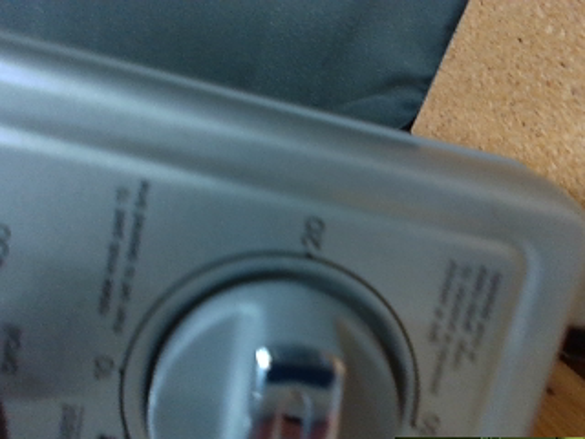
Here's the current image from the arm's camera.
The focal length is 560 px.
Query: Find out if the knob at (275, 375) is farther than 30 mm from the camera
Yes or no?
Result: yes
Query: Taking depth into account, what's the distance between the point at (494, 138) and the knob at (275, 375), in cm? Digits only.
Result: 22.1
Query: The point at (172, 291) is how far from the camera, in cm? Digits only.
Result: 7.7
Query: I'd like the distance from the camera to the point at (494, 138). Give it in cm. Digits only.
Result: 25.7
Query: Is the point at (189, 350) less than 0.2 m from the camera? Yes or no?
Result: yes
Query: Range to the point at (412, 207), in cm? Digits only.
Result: 7.8
